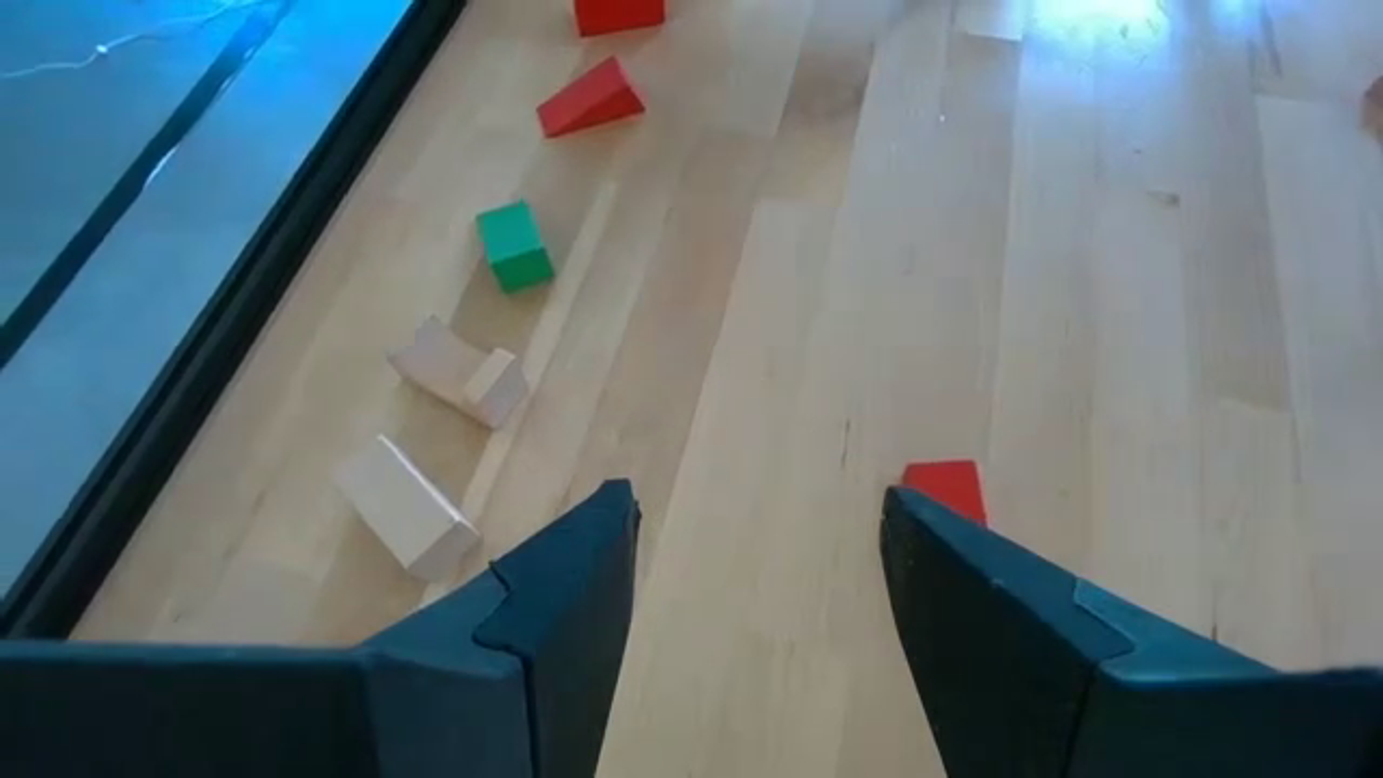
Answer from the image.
the green cube est. width: 3.2 cm.
estimated depth of the red wedge: 43.9 cm.
viewer distance to the green cube: 37.8 cm.
d(the green cube near (515, 243), the red wedge near (593, 98)): 12.6 cm.
